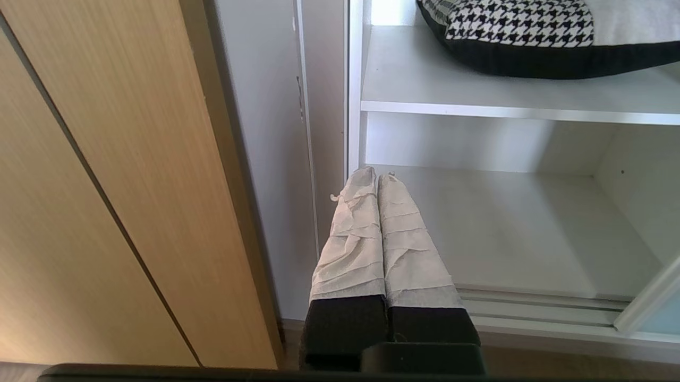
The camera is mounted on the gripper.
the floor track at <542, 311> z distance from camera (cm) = 77.0
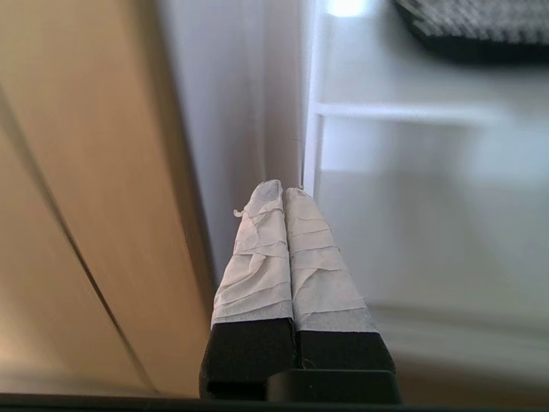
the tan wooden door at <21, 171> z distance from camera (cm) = 44.3
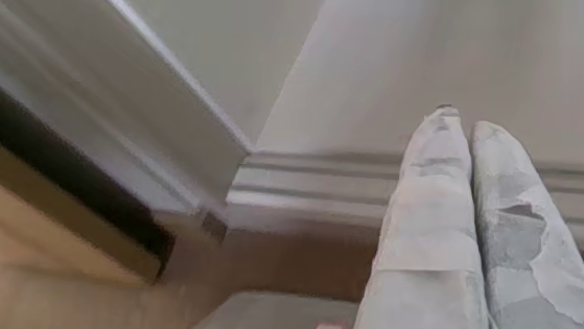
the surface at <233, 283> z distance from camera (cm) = 101.0
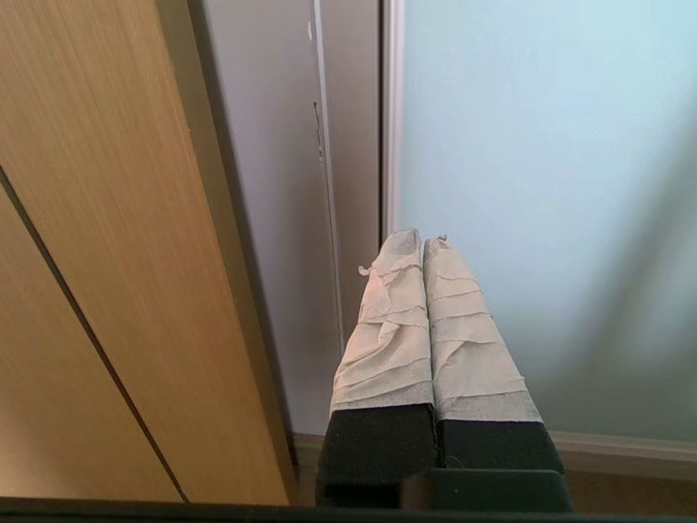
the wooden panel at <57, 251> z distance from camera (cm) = 47.9
